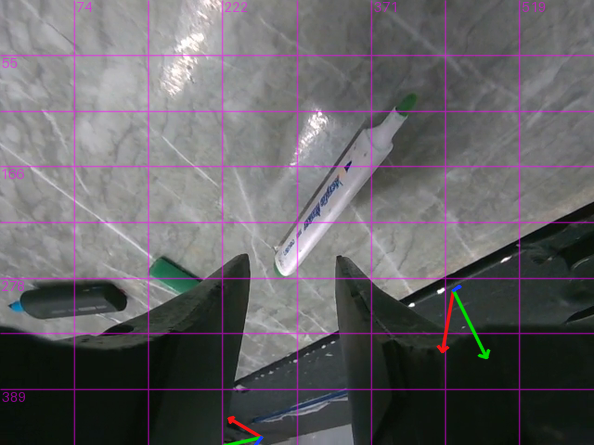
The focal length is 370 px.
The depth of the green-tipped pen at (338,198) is 6 inches.
